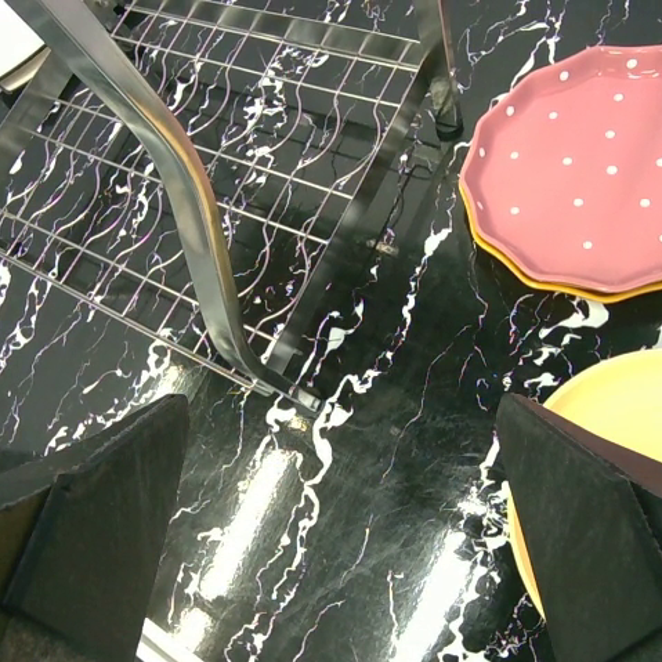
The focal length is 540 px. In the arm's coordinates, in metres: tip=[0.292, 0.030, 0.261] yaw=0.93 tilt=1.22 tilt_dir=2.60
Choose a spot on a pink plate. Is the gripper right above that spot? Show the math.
Pink plate: pixel (617, 172)
Going straight down, the gripper lands at: (434, 480)
Error right in the picture ≈ 0.143 m
Error up in the picture ≈ 0.204 m
Picture right, in the arm's axes = (cos(yaw), sin(yaw)) = (cos(0.93), sin(0.93)) = (0.598, 0.802)
Picture up, in the arm's axes = (-sin(yaw), cos(yaw)) = (-0.802, 0.598)
Move = error right · picture right + error up · picture up = 0.143 · (0.598, 0.802) + 0.204 · (-0.802, 0.598) = (-0.078, 0.237) m
Goal = tip + move = (0.292, 0.030) + (-0.078, 0.237) = (0.214, 0.267) m
Distance to move = √((-0.078)² + 0.237²) = 0.250 m
Lined up (within 0.02 m)? 0.250 ≥ 0.02, so no
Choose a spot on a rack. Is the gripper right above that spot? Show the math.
Rack: pixel (187, 190)
Going straight down, the gripper lands at: (434, 480)
Error right in the picture ≈ -0.067 m
Error up in the picture ≈ 0.093 m
Picture right, in the arm's axes = (cos(yaw), sin(yaw)) = (cos(0.93), sin(0.93)) = (0.598, 0.802)
Picture up, in the arm's axes = (-sin(yaw), cos(yaw)) = (-0.802, 0.598)
Move = error right · picture right + error up · picture up = -0.067 · (0.598, 0.802) + 0.093 · (-0.802, 0.598) = (-0.115, 0.002) m
Goal = tip + move = (0.292, 0.030) + (-0.115, 0.002) = (0.177, 0.032) m
Distance to move = √((-0.115)² + 0.002²) = 0.115 m
Lined up (within 0.02 m)? 0.115 ≥ 0.02, so no
